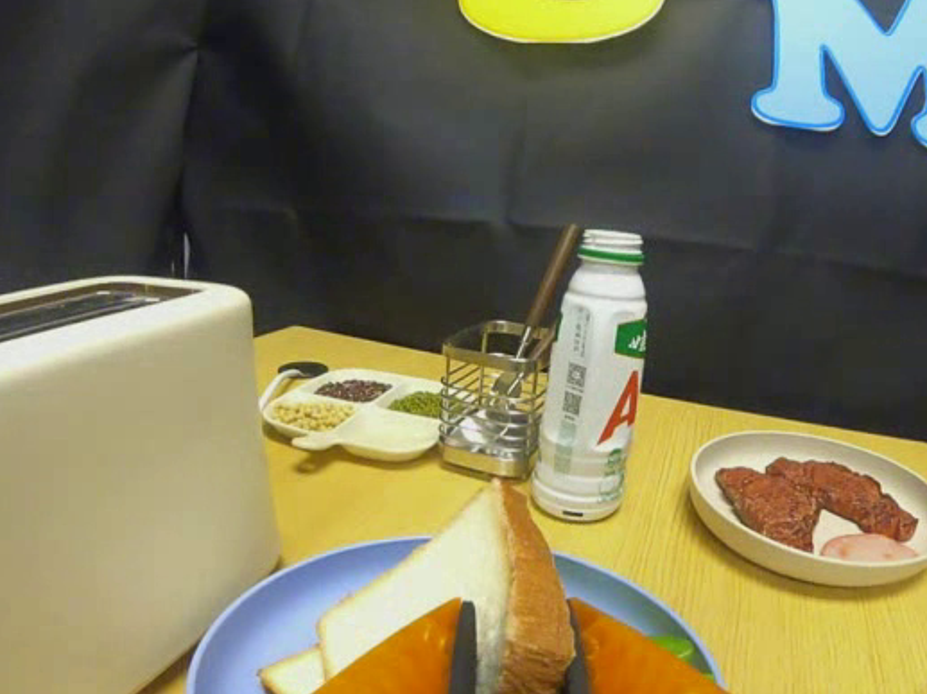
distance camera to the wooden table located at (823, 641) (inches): 9.6
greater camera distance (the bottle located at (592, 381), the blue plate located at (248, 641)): bottle
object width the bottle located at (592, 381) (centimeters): 5.6
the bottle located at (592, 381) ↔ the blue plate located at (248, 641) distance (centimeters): 24.7
